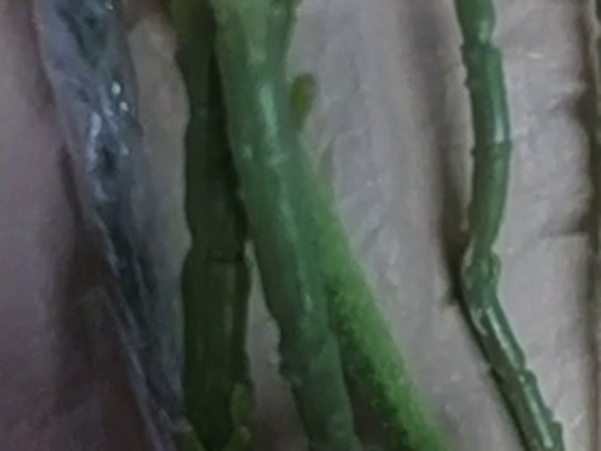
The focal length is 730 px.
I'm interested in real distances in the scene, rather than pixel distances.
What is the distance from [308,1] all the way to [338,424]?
4.9 cm

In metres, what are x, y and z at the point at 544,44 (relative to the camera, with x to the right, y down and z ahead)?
(0.032, -0.024, 0.090)

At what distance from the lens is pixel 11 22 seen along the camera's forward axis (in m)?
0.069

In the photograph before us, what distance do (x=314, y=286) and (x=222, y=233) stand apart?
0.012 meters

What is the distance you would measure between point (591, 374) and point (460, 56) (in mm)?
54

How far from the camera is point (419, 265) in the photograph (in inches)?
3.58

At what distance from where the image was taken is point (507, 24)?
0.088 m

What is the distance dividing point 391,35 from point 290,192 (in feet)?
0.076

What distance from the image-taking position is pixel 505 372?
3.89 inches

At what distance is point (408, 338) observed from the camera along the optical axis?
0.304 ft

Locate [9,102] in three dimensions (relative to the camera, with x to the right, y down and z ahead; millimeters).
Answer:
(-30, -12, 70)

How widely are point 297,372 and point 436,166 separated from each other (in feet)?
0.100

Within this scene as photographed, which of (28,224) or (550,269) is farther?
(550,269)

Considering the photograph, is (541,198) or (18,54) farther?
(541,198)

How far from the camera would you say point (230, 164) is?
0.075 meters

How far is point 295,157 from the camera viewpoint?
7.7cm

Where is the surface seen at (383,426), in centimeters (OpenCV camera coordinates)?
(1.0, 2.6, 9.2)

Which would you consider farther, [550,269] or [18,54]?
[550,269]

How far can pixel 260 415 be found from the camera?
3.39 inches

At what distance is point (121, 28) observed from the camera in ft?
0.237
